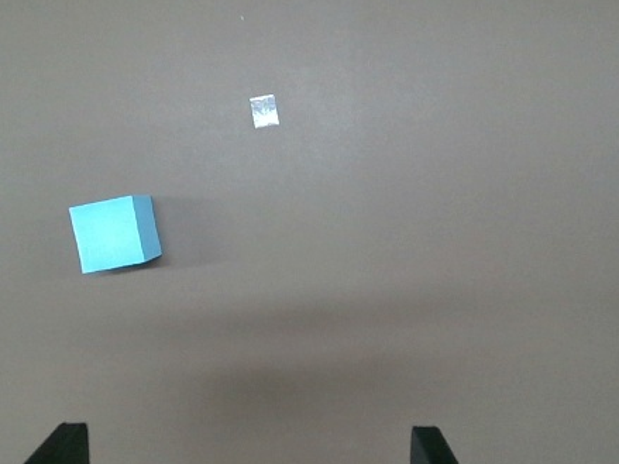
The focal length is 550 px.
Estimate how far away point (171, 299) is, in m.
0.56
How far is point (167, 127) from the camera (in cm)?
54.8
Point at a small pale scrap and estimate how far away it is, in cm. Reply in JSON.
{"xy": [264, 112], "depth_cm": 54.4}
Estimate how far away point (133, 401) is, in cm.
56.8
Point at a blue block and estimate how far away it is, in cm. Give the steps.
Location: (114, 230)
Opposite edges: (76, 241), (155, 225)
Apparent span = √((155 - 76)² + (241 - 225)²) = 81 px
True span ≈ 7.4 cm
Depth = focal length × true span / apparent span = 550 × 7.4 / 81 = 50.2 cm
